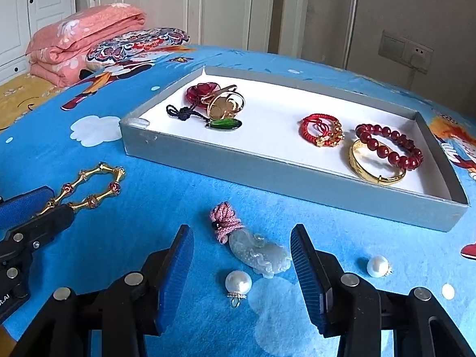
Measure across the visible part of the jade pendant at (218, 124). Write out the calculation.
Real span ≈ 3.4 cm
Opposite edges: (206, 124), (241, 124)
Span in pixels = 241 − 206 = 35 px
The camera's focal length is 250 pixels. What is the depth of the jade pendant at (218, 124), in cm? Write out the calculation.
Distance from the camera = focal length × real span ÷ span in pixels = 250 × 3.4 ÷ 35 = 24.3 cm
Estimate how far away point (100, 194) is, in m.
0.171
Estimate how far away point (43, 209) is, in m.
0.148
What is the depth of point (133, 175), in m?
0.190
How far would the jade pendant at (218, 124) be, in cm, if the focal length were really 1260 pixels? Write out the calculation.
Distance from the camera = focal length × real span ÷ span in pixels = 1260 × 3.4 ÷ 35 = 122.4 cm
